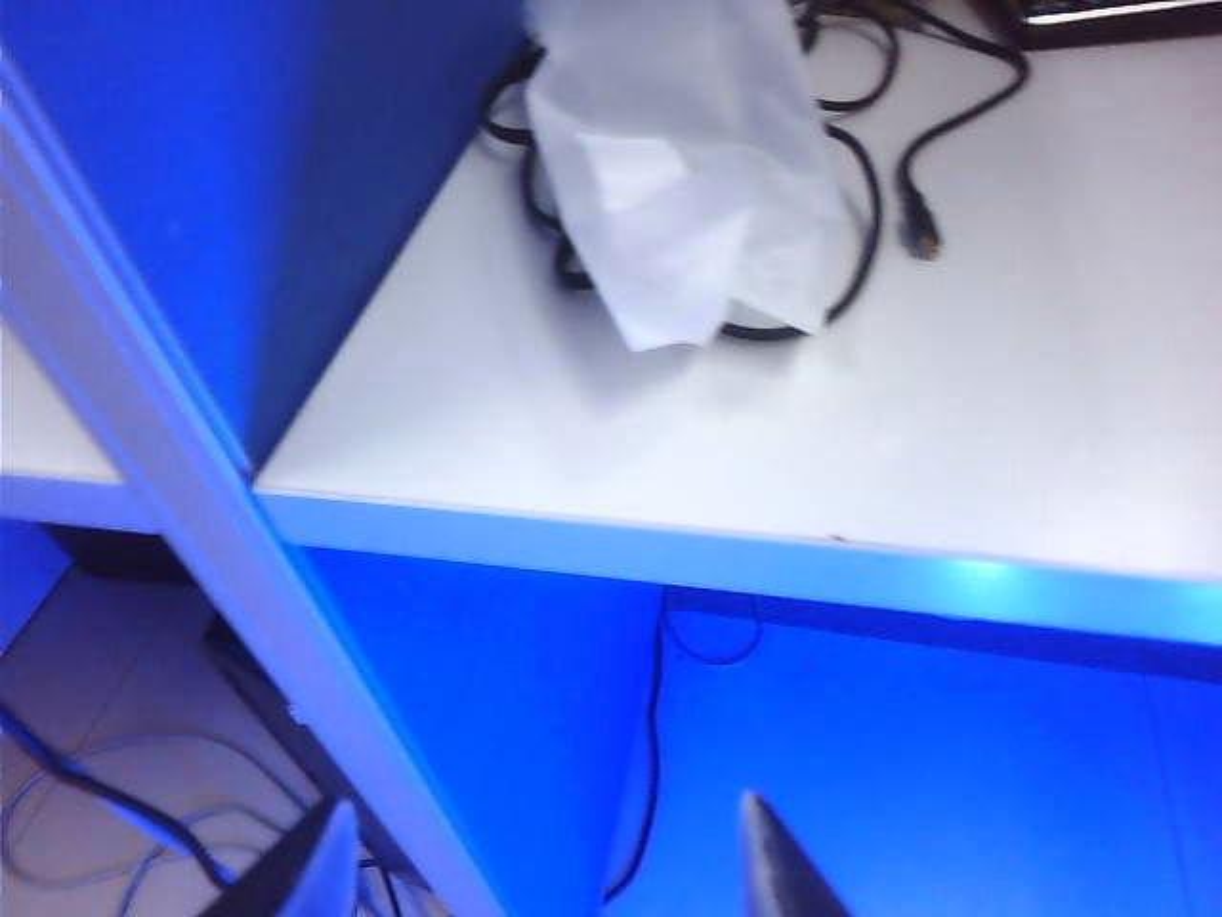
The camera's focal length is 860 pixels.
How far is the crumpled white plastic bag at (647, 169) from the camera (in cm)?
30.3
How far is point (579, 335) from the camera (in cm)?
29.4
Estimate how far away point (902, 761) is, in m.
0.784
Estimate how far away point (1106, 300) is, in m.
0.281
